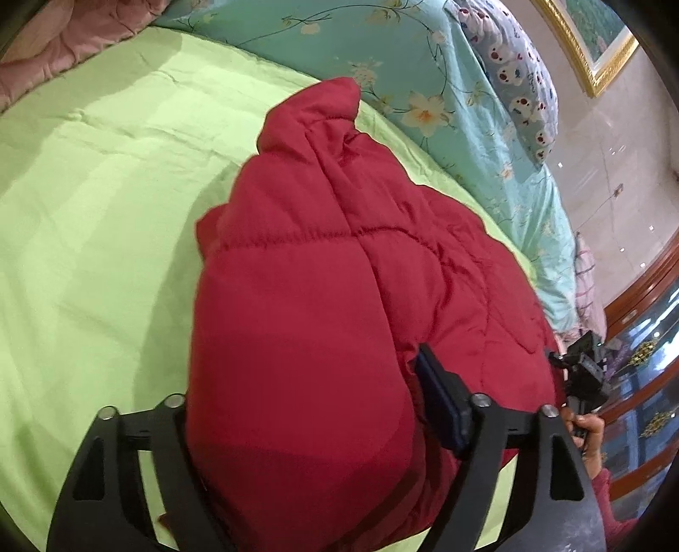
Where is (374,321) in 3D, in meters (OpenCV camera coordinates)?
(0.017, 0.016, 0.093)

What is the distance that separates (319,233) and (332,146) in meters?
0.06

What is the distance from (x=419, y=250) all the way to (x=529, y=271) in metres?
0.97

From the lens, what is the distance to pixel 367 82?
0.39 m

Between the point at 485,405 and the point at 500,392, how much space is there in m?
0.08

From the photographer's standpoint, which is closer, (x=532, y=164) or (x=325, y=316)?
(x=325, y=316)

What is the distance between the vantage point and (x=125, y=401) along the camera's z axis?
0.09 m

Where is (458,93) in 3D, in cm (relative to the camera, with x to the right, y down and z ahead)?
(26.9, -37.6, 38.6)

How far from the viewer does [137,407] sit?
91mm

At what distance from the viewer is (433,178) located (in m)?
0.54

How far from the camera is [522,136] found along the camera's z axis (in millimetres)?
508

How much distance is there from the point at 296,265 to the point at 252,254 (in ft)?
0.05

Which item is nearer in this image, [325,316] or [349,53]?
[325,316]

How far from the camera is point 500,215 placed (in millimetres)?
663

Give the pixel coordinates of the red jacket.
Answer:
(339,297)

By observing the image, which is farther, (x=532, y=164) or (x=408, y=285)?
(x=532, y=164)

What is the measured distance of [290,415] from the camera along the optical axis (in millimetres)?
65

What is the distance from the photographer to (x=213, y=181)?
0.20 metres
